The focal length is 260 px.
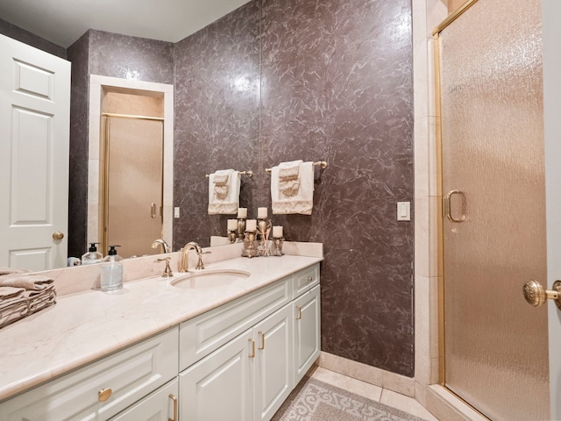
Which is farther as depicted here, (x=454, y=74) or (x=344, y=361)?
(x=344, y=361)

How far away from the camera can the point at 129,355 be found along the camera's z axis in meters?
0.65

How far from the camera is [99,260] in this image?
1.08m

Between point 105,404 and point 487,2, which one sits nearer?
point 105,404

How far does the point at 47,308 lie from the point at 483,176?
1853 mm

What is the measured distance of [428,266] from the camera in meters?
1.47

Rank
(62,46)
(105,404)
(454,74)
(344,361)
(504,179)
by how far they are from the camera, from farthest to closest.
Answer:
1. (344,361)
2. (454,74)
3. (504,179)
4. (62,46)
5. (105,404)

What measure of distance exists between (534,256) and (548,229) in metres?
0.66

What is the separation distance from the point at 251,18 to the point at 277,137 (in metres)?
0.97

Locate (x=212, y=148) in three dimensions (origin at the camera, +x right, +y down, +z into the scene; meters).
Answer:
(-0.45, -0.41, 1.71)

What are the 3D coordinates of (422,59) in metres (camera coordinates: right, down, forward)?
(0.83, -0.89, 1.52)

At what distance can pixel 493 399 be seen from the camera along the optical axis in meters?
1.21

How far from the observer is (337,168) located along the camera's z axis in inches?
71.0

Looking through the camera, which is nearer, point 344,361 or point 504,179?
point 504,179

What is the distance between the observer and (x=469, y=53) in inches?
52.9

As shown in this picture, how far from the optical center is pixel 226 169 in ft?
6.06

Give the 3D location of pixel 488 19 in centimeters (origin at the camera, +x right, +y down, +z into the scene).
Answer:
(100, -92, 124)

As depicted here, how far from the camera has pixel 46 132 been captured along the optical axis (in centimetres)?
93

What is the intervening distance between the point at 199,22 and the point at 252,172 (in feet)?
3.28

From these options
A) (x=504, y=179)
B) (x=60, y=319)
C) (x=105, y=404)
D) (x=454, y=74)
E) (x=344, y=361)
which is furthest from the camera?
(x=344, y=361)

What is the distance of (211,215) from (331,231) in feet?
2.74

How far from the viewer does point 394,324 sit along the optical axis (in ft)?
5.23

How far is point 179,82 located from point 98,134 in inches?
21.1
